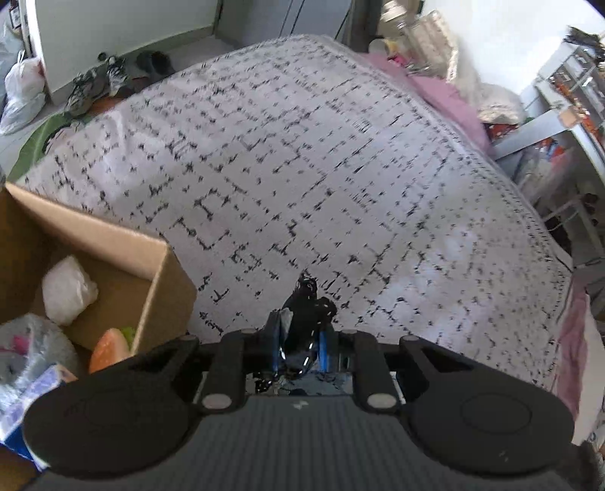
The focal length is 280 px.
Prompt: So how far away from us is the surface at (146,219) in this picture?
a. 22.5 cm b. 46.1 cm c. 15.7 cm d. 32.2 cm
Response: a.

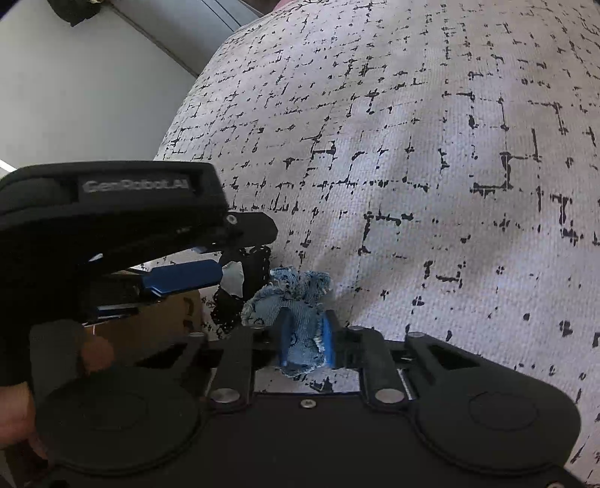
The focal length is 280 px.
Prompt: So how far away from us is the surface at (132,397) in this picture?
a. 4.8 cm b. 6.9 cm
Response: a.

